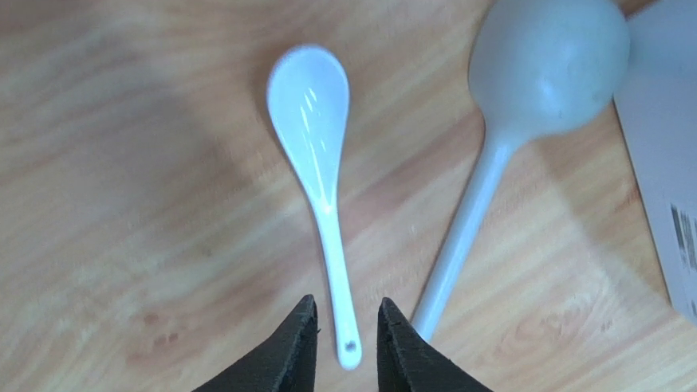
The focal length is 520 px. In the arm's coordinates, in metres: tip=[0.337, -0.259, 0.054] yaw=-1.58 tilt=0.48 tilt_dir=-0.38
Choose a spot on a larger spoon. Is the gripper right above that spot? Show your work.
Larger spoon: at (509, 131)
Where the gripper would land: (327, 247)
Gap right in the image ~ 0.060 m
Gap up in the image ~ 0.042 m
Image right, in the arm's axes = (cos(yaw), sin(yaw)) = (cos(-1.58), sin(-1.58)) = (-0.009, -1.000)
Image up, in the arm's axes = (-sin(yaw), cos(yaw)) = (1.000, -0.009)
Move = gap right * image right + gap up * image up = 0.060 * (-0.009, -1.000) + 0.042 * (1.000, -0.009) = (0.041, -0.060) m
Goal = tip + move = (0.337, -0.259) + (0.041, -0.060) = (0.378, -0.319) m
Length of the move = sqrt(0.041**2 + (-0.060)**2) = 0.073 m
Lined up (within 0.02 m)? 0.073 >= 0.02, so no
